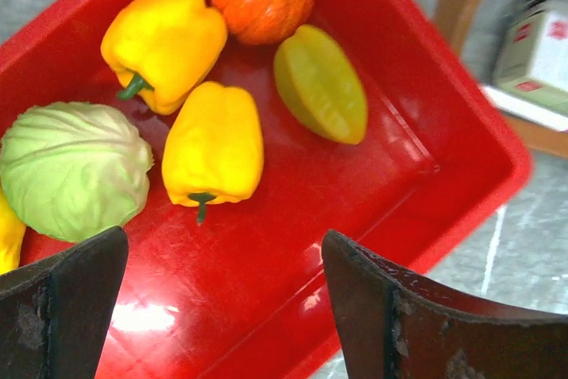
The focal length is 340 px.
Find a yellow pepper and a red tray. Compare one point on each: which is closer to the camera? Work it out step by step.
Yellow pepper: at (213, 155), depth ≈ 22.7 cm
Red tray: at (222, 313), depth ≈ 30.0 cm
Compare the depths: 22.7 < 30.0
Closer: yellow pepper
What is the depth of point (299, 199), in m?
0.30
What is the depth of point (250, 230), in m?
0.30
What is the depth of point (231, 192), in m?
0.23
